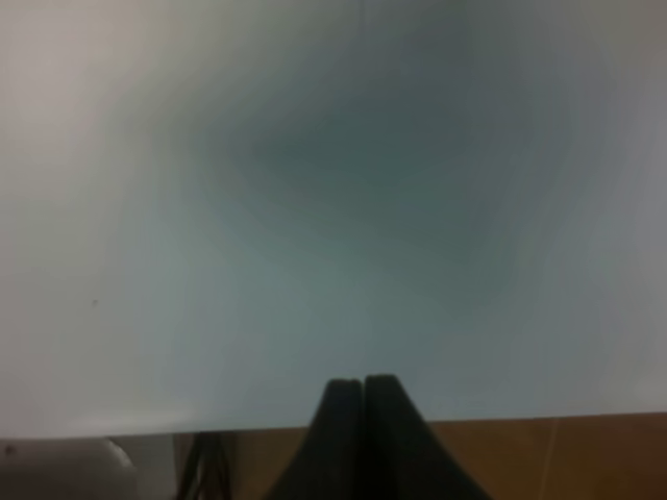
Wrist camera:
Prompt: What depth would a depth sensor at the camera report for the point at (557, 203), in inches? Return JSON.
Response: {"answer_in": 8.0}

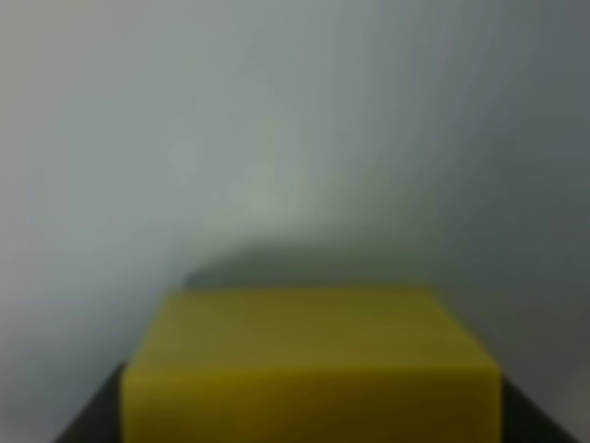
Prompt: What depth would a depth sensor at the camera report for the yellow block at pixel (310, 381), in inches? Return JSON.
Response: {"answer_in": 3.8}

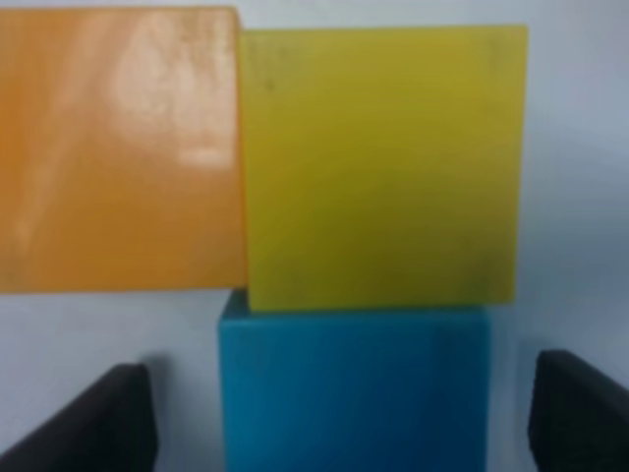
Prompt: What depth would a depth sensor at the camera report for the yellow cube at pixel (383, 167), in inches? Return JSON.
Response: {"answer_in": 3.6}

